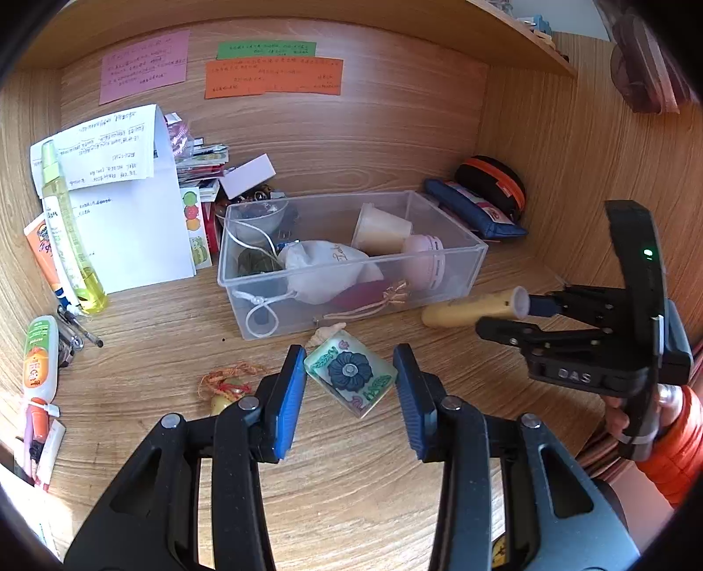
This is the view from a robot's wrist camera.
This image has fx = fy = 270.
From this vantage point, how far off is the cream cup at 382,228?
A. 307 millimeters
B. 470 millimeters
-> A.
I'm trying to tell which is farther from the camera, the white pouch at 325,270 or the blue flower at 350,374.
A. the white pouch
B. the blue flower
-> A.
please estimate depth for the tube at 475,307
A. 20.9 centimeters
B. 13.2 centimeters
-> A.
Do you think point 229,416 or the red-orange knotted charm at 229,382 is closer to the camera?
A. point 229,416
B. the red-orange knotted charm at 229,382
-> A.
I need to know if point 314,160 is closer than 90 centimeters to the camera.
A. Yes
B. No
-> A.
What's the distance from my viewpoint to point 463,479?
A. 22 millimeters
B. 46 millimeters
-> B.
